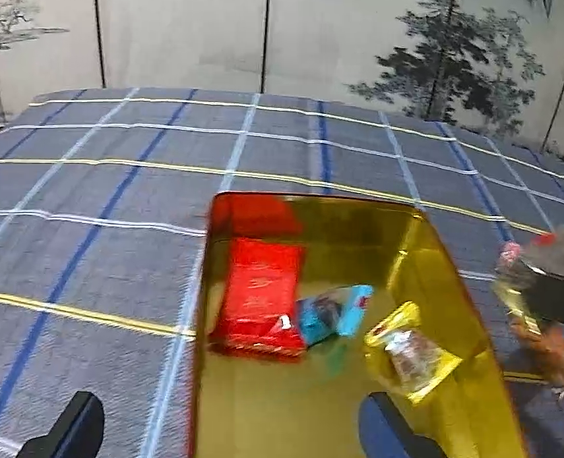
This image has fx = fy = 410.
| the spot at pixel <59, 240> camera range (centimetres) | 32.1 |
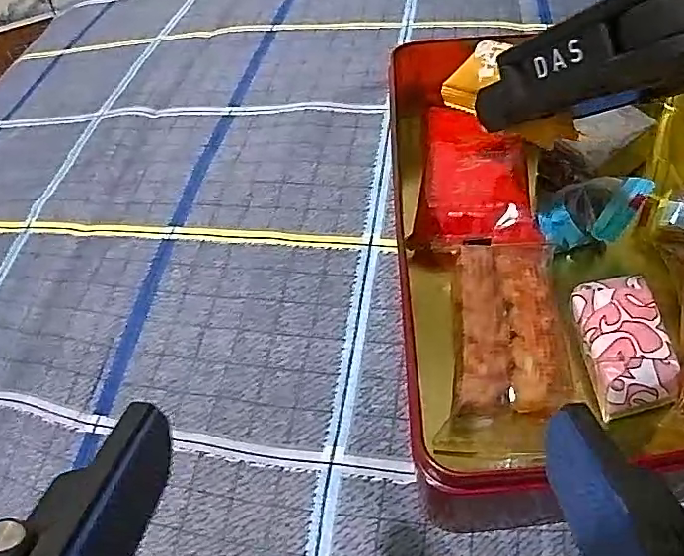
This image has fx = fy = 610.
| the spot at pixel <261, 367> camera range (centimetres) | 25.0 |
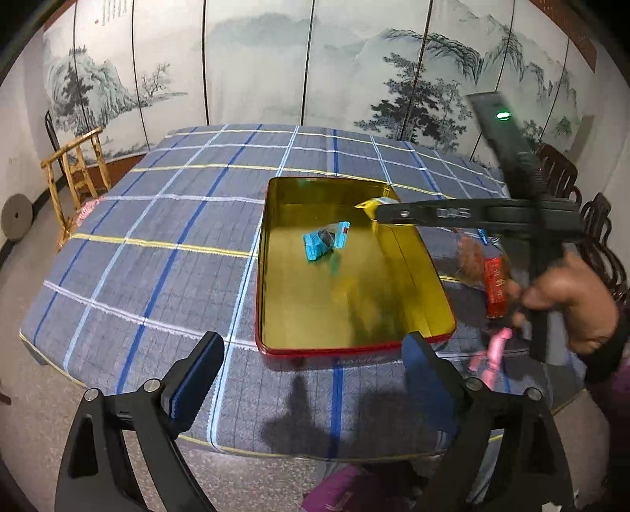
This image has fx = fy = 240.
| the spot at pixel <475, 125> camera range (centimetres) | 92.7 |
